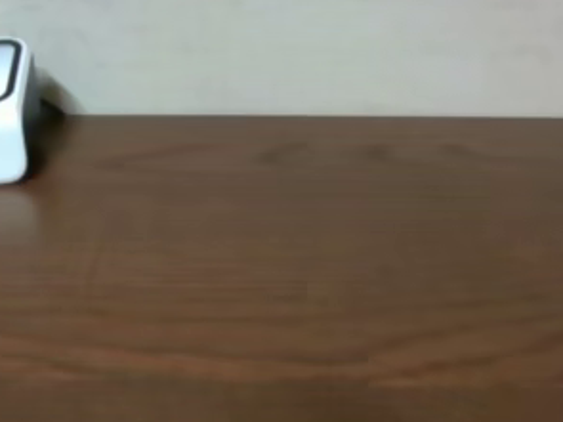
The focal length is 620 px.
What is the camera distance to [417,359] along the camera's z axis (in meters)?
0.338

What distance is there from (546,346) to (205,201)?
25.3 cm

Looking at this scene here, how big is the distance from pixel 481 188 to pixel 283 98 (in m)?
0.209

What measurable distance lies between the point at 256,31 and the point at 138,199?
20.3 cm

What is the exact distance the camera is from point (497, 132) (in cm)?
59.1

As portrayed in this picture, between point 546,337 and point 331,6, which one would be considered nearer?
point 546,337

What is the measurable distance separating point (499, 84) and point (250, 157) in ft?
0.830

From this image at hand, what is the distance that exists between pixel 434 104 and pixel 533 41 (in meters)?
0.103

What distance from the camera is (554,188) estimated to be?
19.77 inches

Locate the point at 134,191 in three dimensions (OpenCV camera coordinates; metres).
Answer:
(-0.116, -0.015, 0.483)

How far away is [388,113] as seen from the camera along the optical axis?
0.615 metres

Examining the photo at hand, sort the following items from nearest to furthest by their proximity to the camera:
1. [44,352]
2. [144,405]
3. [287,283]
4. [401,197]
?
[144,405] < [44,352] < [287,283] < [401,197]

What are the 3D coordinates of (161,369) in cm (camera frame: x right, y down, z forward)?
(-6.4, 8.4, 32.5)

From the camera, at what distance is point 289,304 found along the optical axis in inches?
14.71

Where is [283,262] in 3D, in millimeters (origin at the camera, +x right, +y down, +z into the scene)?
(1, 34, 410)

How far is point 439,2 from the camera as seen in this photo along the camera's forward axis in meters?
0.562

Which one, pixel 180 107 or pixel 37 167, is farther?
pixel 180 107

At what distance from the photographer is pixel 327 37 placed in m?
0.575

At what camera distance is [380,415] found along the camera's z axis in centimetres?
30.4

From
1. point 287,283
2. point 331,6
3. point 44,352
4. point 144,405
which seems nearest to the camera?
point 144,405

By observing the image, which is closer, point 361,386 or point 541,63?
point 361,386

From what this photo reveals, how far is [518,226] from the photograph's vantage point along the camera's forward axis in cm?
45.4

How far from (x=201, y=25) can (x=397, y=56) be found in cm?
18.5
